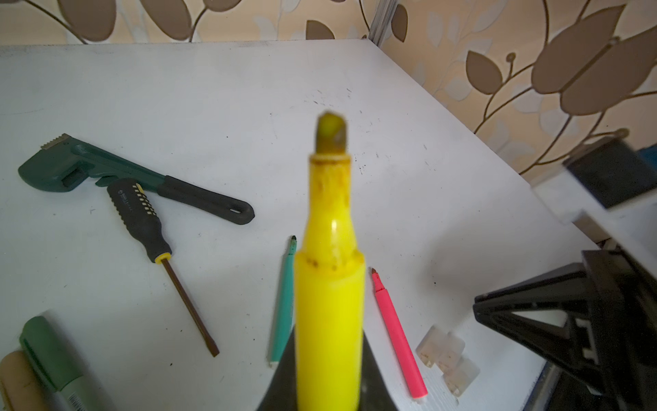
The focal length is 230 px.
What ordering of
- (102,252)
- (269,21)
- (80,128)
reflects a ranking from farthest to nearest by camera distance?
(269,21), (80,128), (102,252)

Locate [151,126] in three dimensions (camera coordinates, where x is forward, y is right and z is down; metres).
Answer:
(0.311, -0.240, -0.100)

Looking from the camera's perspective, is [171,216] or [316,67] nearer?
[171,216]

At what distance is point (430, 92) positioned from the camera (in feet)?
2.10

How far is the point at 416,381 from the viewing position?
21.5cm

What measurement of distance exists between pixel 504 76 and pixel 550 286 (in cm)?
51.2

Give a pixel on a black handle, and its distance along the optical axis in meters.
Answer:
(205,199), 0.256 meters

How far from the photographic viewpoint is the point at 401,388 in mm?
219

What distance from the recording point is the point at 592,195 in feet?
0.43

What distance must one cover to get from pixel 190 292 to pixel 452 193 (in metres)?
0.39

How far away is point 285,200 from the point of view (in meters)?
0.30

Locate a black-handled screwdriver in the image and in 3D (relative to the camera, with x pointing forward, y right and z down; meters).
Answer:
(142,214), at (0.220, -0.179, 0.008)

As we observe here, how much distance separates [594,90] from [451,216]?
13.79 inches

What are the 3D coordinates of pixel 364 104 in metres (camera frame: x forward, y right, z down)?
(0.470, 0.074, -0.192)

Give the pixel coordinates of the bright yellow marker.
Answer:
[329, 284]

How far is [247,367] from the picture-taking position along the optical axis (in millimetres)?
198

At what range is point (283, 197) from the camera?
0.30 m

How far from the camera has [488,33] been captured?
0.50 metres

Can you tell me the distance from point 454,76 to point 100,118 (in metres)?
0.71

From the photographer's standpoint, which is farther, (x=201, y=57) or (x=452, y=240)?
(x=201, y=57)
